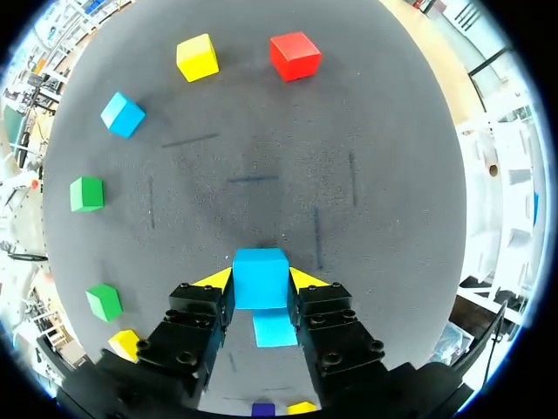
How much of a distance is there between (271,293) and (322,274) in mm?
53

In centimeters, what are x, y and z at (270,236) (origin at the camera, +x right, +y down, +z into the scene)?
(0.3, 2.4, 13.0)

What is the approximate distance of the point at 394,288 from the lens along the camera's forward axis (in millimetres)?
127

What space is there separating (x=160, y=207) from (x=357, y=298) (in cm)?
18.1

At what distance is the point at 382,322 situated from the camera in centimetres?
12.7

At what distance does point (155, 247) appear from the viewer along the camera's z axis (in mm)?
133

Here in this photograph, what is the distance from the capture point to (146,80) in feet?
0.44

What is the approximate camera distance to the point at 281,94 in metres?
0.13

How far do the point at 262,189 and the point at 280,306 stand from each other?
0.08m

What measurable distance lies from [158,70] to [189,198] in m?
0.15

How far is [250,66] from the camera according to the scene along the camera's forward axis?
0.431 ft

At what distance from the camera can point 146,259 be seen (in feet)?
0.44

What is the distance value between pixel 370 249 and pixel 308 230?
5.6 cm

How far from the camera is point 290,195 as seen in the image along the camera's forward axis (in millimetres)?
130

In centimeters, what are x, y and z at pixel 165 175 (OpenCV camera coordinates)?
(-8.2, -2.3, 13.3)

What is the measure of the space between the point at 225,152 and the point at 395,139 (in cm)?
14.6

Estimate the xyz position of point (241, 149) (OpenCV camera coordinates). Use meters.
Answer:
(-0.019, -0.039, 0.131)

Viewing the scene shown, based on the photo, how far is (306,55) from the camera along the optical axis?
0.10 m
